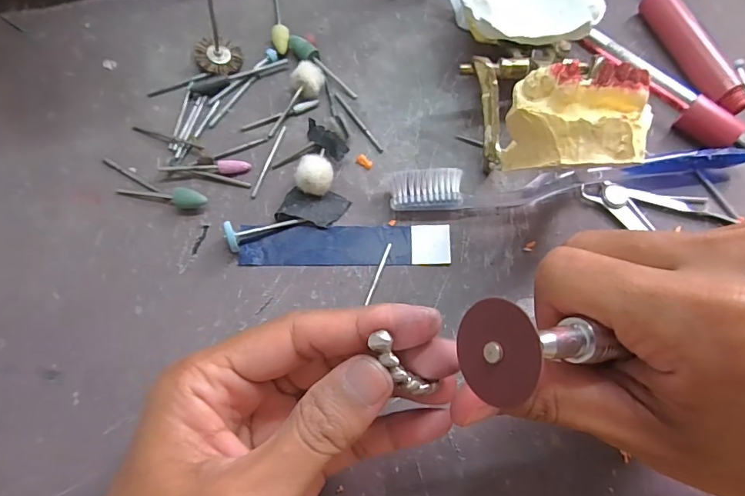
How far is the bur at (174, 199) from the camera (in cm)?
21.8
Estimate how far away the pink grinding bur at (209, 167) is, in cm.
22.4
